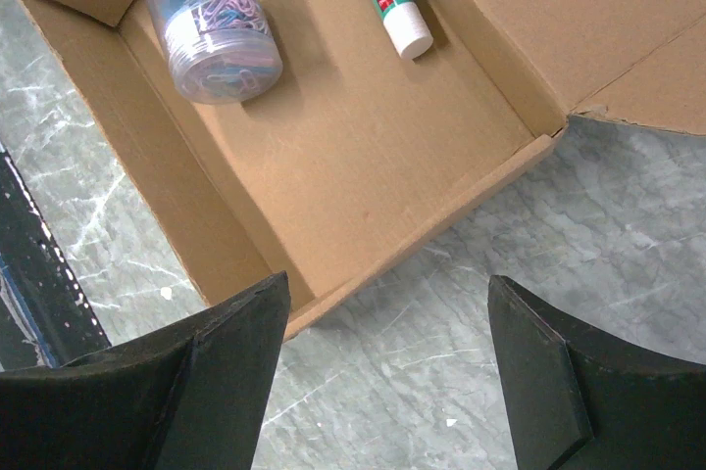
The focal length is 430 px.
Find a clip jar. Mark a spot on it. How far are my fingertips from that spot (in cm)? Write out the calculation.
Where the fingertips would meet: pixel (388, 286), depth ≈ 14.9 cm
Clip jar: pixel (216, 44), depth ≈ 21.3 cm
Ahead = object depth - fingertip depth = 21.3 - 14.9 = 6.4 cm
Right of the fingertips ≈ -8.9 cm
Down from the fingertips ≈ -11.4 cm
Distance = √(ahead² + right² + down²) = √(6.4² + (-8.9)² + (-11.4)²) = 15.8 cm
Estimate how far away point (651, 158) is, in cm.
20.9
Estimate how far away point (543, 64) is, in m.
0.162
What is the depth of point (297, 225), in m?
0.266
